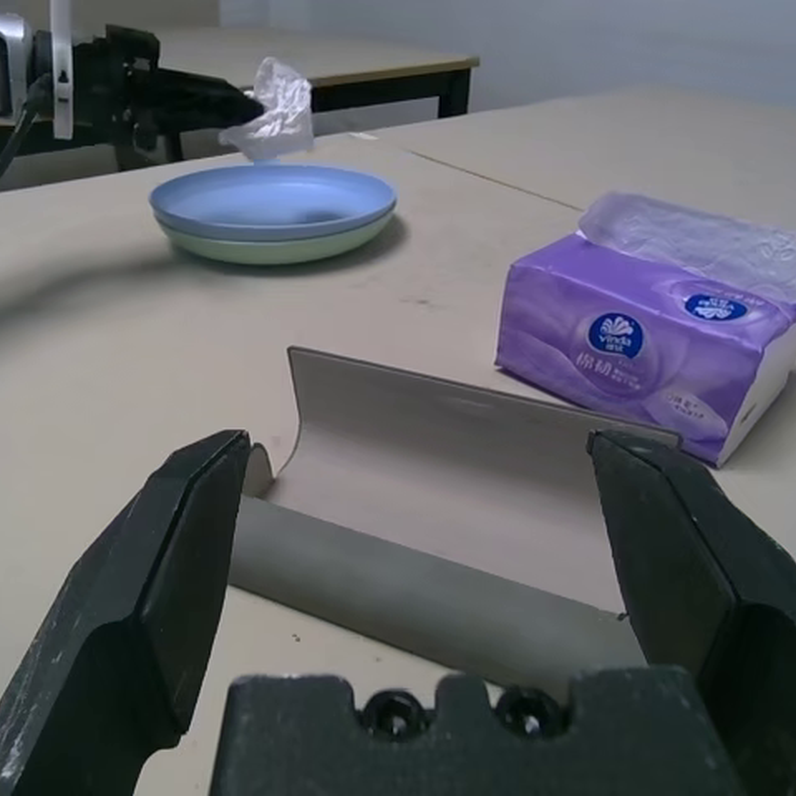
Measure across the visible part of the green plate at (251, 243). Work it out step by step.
Real span ≈ 14.2 cm
Edges: (181, 247), (373, 237)
Span in the image = √((373 − 181)² + (247 − 237)²) = 192 px
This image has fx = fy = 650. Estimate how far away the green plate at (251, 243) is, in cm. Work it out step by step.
Distance from the camera = focal length × real span ÷ span in the image = 650 × 14.2 ÷ 192 = 48.1 cm
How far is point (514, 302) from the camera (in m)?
0.33
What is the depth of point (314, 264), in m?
0.48
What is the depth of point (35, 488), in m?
0.28
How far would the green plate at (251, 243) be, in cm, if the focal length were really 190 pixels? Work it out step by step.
Distance from the camera = focal length × real span ÷ span in the image = 190 × 14.2 ÷ 192 = 14.1 cm
